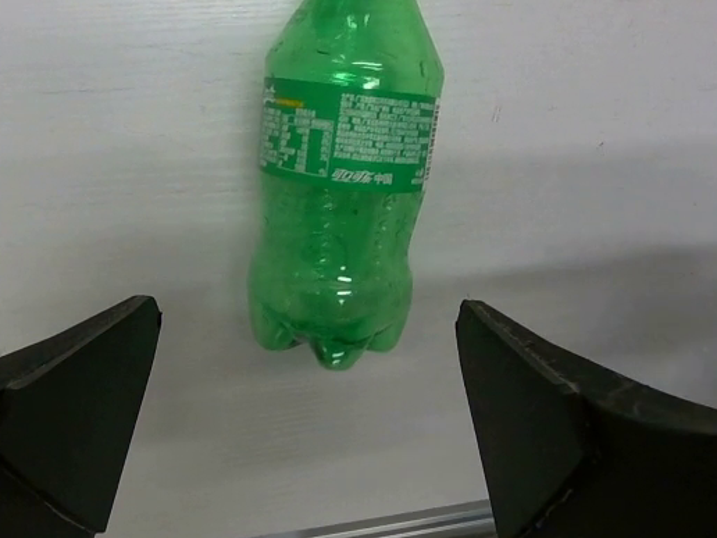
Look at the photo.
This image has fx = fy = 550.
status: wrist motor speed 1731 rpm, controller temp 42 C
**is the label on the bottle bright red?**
No, the label on the bottle is green.

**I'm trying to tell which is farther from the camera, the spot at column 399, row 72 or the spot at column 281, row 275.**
spot at column 281, row 275

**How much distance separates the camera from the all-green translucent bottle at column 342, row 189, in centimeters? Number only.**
17.2

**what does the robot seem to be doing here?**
Reaching to pick up a bottle

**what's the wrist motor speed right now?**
The wrist motor speed is 1731 rpm.

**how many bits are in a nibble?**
4 bits

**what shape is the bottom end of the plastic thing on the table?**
Lobed, with rounded feet

